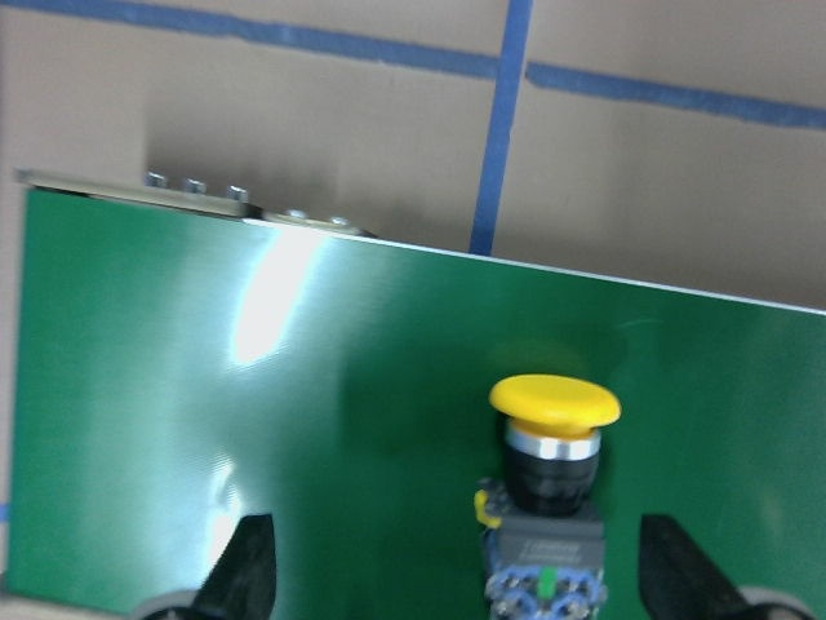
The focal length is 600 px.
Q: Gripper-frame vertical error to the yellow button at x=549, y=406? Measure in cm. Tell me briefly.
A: Shift 2.3 cm up.
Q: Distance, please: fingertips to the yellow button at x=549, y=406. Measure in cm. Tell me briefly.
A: 5.4 cm in a straight line.
